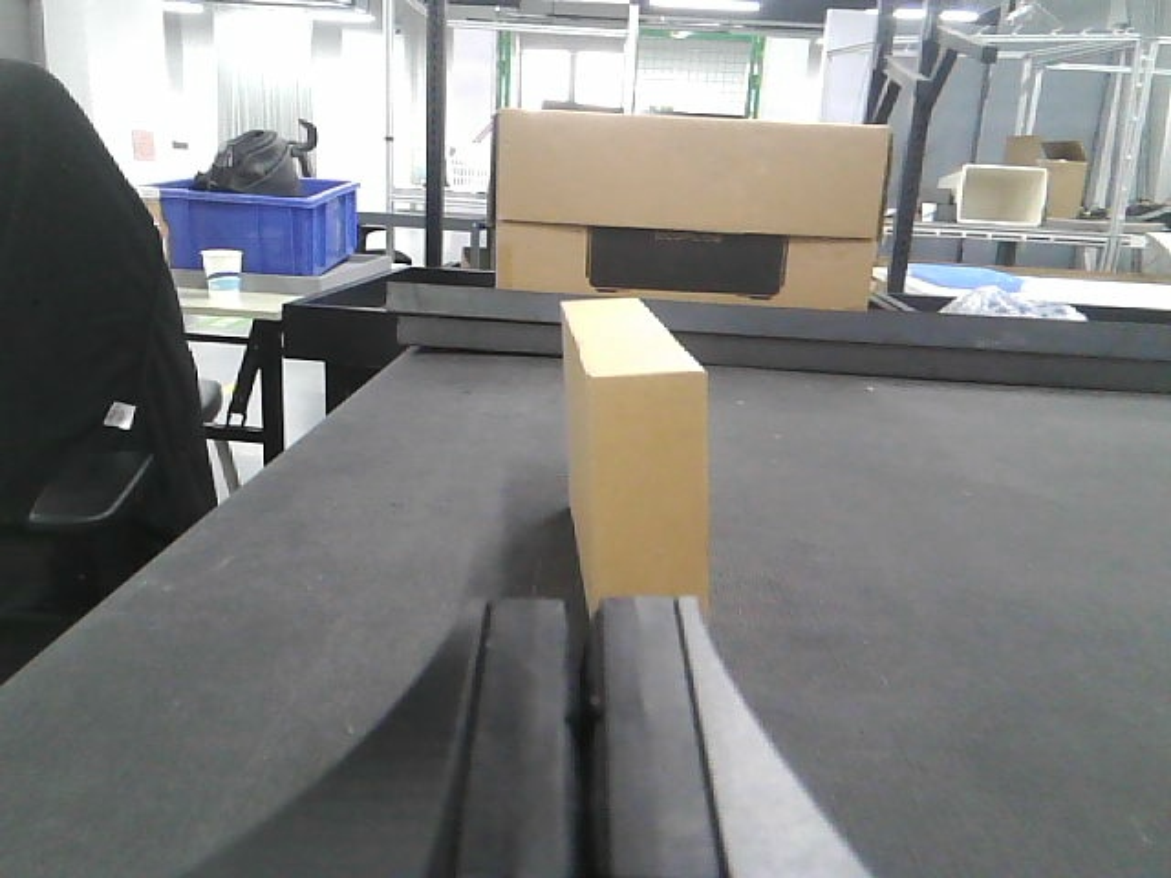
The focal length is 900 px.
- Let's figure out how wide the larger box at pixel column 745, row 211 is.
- 204 millimetres
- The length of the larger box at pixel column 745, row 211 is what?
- 440 millimetres
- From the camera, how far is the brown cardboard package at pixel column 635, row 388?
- 381 millimetres
